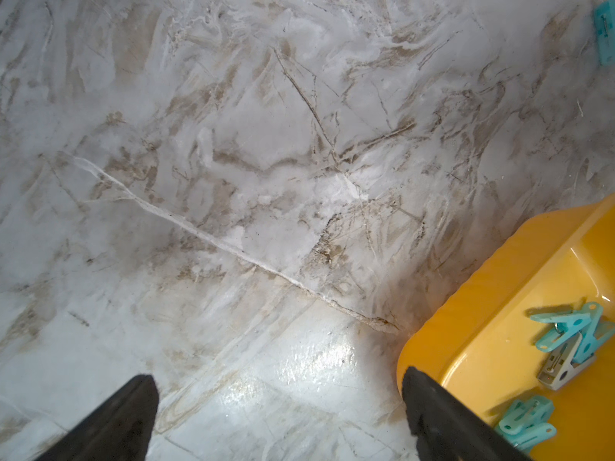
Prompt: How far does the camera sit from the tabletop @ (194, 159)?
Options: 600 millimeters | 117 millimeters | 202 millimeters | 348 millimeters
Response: 202 millimeters

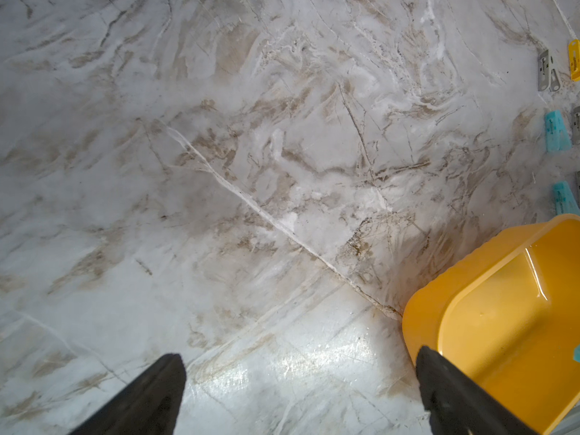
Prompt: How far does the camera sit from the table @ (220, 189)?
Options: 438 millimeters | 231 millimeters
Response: 231 millimeters

